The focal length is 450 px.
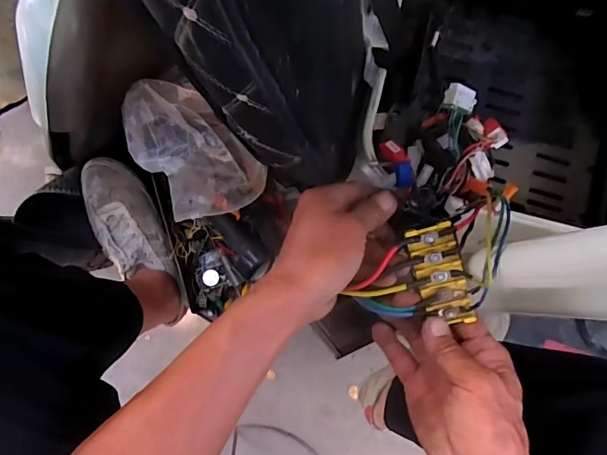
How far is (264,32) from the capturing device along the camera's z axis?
202 millimetres

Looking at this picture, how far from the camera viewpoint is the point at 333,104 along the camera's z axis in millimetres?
340

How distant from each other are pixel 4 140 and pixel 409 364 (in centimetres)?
95.4

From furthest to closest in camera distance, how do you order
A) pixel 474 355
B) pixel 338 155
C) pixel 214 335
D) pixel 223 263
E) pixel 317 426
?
pixel 317 426 → pixel 223 263 → pixel 338 155 → pixel 474 355 → pixel 214 335

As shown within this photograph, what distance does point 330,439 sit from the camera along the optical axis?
34.74 inches

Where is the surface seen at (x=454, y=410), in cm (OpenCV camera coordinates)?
(10.6, 13.0, 31.9)

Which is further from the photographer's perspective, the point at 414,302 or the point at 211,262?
the point at 211,262

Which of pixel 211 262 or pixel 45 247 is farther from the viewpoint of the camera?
pixel 211 262

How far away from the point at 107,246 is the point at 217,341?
16.68 inches

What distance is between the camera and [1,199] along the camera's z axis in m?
0.878

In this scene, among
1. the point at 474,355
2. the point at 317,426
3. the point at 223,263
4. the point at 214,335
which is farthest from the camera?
the point at 317,426

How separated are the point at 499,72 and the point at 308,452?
29.18 inches

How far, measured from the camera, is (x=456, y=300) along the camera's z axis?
0.374m

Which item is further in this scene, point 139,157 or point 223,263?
point 223,263

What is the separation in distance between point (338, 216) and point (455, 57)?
0.945 feet

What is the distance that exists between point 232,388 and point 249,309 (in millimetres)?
54

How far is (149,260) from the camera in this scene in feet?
2.049

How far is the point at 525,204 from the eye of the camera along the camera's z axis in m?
0.506

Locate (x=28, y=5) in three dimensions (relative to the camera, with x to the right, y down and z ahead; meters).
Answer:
(-0.256, -0.206, 0.413)

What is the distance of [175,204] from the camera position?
0.554m

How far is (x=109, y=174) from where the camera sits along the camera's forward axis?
0.612 metres

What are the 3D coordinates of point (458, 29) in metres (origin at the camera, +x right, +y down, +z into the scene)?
(0.170, -0.217, 0.527)

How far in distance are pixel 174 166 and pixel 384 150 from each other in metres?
0.241
